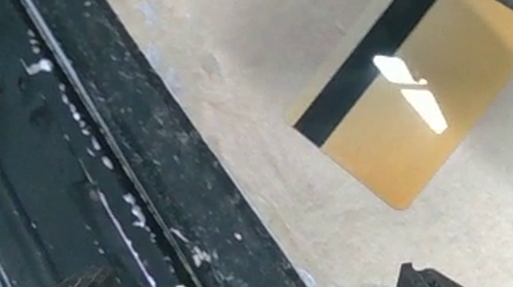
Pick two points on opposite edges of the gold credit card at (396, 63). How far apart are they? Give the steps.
True size ≈ 5.3 cm
Opposite edges: (353, 30), (474, 124)
Size in the image = sqrt((474 - 353)^2 + (124 - 30)^2) = 153 px
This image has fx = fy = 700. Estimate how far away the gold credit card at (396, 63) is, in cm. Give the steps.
Distance from the camera = focal length * true size / size in the image = 700 * 5.3 / 153 = 24.2 cm
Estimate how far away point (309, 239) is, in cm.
23.3
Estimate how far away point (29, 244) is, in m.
0.264
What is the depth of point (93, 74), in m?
0.275
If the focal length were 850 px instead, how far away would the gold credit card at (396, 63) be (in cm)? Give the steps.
Distance from the camera = focal length * true size / size in the image = 850 * 5.3 / 153 = 29.4 cm
